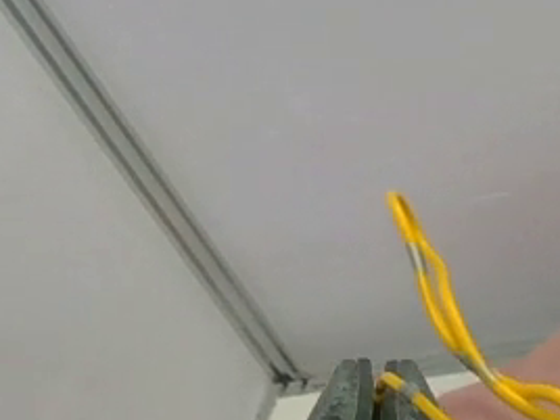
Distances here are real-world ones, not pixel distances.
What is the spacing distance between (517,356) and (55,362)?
49.2 centimetres

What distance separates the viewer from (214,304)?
1115 mm

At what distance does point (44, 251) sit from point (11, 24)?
0.23m

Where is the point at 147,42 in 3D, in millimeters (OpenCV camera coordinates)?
(-131, -169, 952)

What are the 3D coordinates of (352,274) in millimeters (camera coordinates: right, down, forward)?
(87, 76, 1052)

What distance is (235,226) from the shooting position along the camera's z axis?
106.8 centimetres

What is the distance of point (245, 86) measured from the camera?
0.94 meters

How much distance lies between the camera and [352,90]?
2.970 ft

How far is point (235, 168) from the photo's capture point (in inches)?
39.96

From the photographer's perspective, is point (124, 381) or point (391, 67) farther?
point (124, 381)

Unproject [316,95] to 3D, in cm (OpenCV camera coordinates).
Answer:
(4.0, -11.5, 92.1)

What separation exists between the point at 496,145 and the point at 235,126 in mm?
278

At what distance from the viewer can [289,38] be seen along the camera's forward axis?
894 millimetres

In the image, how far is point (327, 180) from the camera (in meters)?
0.98

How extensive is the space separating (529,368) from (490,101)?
27.6 cm

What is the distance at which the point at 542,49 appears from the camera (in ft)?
2.66

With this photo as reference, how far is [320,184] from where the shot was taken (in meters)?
0.99

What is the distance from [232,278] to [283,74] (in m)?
0.30

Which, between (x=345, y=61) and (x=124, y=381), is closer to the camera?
(x=345, y=61)

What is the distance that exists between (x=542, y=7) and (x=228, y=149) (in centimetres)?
37.4
